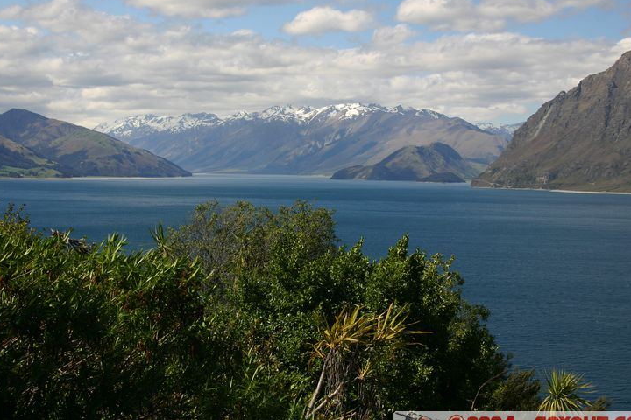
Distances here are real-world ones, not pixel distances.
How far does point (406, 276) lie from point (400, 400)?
6.49 meters

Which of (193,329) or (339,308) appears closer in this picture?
(193,329)

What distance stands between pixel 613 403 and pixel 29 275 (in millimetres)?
63061

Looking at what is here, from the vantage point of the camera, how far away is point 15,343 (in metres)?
18.1

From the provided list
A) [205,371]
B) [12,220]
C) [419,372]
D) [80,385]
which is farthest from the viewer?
[12,220]

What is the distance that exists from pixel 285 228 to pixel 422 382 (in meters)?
30.6

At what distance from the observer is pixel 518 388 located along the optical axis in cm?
5190

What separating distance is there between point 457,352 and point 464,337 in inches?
62.3

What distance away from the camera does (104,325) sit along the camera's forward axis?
1873 centimetres

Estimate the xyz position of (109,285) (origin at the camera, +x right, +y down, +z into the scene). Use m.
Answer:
(-6.47, 2.39, 21.30)

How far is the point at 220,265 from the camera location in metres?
62.1

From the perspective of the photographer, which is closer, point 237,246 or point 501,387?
point 501,387

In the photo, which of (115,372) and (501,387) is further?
(501,387)

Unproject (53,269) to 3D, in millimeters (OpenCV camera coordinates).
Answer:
(-8514, 1957, 22004)

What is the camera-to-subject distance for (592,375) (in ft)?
250

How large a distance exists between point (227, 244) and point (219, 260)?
2517 millimetres

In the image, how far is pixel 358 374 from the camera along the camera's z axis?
85.5ft

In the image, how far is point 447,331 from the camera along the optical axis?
3962 centimetres

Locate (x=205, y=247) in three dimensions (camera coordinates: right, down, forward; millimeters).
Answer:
(-10473, 3555, 64455)

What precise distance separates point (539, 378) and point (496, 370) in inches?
908

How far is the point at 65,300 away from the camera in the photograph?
18.4m

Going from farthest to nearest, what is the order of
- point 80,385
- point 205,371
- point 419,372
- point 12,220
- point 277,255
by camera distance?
1. point 12,220
2. point 277,255
3. point 419,372
4. point 205,371
5. point 80,385

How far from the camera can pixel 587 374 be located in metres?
76.4
